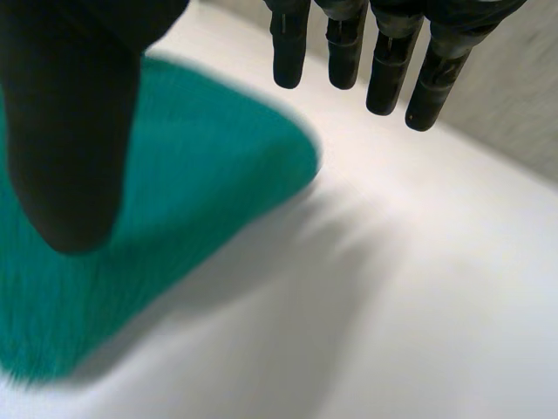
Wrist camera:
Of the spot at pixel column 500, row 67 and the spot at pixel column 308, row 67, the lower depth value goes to the spot at pixel column 500, row 67.
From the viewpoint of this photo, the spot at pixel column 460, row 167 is 45cm away.
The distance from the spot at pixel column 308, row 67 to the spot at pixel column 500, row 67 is 29cm.
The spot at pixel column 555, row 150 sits 47cm from the camera.
